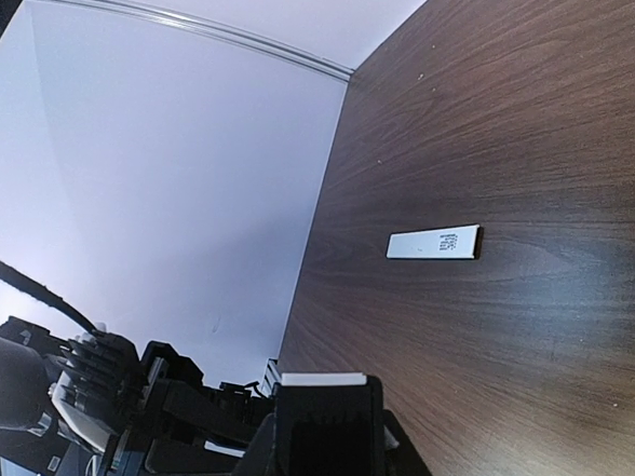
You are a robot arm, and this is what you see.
The 3D distance between the spot at (327,105) and the spot at (521,55) comes to 64cm.
Looking through the camera, the spot at (144,385) is about 18cm away.
Depth-wise, the spot at (410,154) exceeds the spot at (521,55) by 17cm.
Measured in 3D, the distance from the spot at (410,154) to the spot at (108,35) is 80cm.
The spot at (100,70) appears at a camera distance of 71cm.
The spot at (192,263) appears at a camera distance of 77cm.
Looking through the camera, the spot at (327,105) is about 87cm away.
The estimated depth of the spot at (108,35) from the camera is 71cm.
